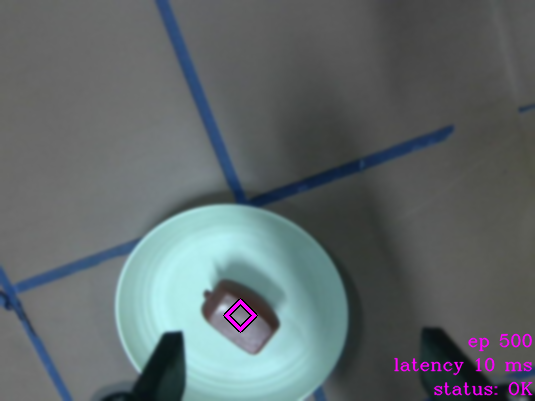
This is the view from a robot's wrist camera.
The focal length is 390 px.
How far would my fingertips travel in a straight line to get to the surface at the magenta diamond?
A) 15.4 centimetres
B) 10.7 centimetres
A
